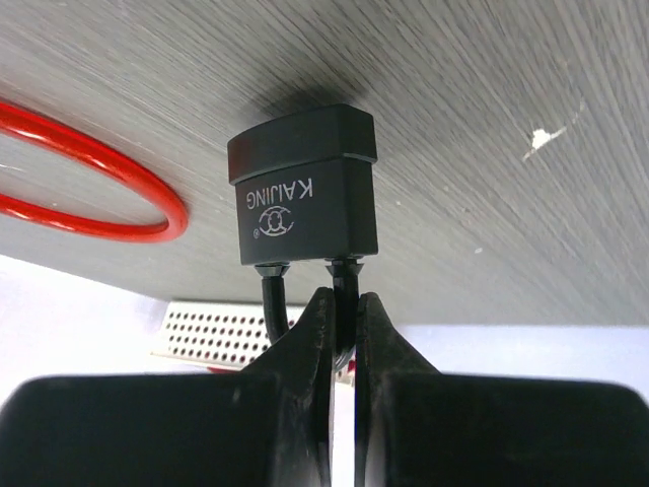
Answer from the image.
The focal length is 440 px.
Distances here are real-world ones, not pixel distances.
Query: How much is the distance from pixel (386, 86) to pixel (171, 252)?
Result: roughly 0.296m
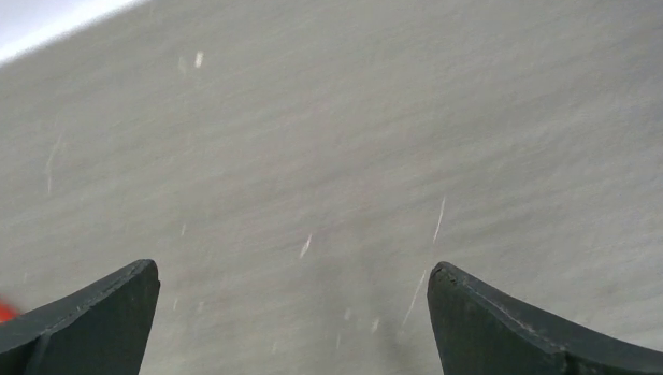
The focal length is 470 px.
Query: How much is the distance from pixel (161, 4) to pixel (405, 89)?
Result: roughly 0.269m
